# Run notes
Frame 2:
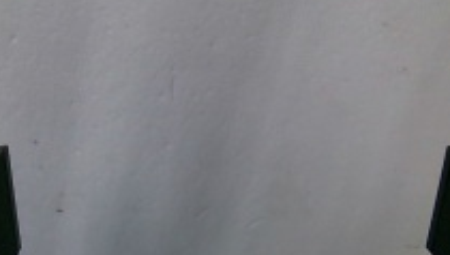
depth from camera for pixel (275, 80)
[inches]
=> ~7.5 inches
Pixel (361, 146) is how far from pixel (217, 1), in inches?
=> ~3.4 inches
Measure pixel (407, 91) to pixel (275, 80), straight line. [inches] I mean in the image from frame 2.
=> ~2.2 inches
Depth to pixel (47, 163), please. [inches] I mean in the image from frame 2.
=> ~7.4 inches
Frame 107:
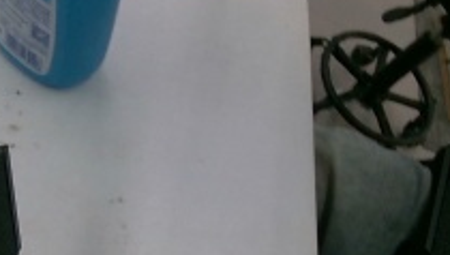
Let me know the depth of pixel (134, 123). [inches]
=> ~10.7 inches
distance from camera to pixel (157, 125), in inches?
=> ~10.9 inches
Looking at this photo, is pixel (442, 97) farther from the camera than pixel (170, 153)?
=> Yes
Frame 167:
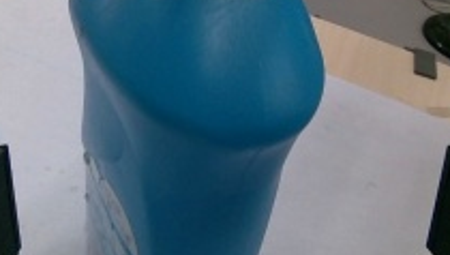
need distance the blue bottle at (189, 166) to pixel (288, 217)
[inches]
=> ~7.3 inches
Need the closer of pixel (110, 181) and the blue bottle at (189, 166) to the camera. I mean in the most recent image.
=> The blue bottle at (189, 166)
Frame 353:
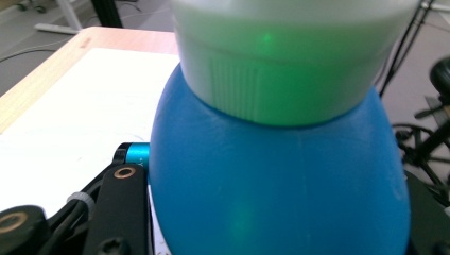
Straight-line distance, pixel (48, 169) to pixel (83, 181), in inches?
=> ~1.9 inches
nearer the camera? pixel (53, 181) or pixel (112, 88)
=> Pixel (53, 181)
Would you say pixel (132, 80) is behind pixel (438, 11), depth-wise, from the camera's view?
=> No
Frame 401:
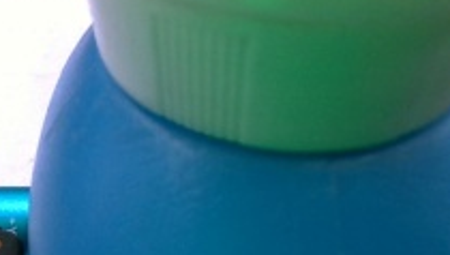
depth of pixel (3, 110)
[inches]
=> ~11.3 inches
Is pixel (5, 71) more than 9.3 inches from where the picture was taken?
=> Yes
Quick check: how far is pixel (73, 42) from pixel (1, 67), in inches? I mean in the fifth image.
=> ~2.2 inches
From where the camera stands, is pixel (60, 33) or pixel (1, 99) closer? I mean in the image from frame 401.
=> Pixel (1, 99)
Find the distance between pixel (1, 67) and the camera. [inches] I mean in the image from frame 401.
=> ~12.5 inches
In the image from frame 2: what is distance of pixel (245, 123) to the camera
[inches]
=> ~7.6 inches
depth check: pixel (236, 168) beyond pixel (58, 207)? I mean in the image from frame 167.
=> No
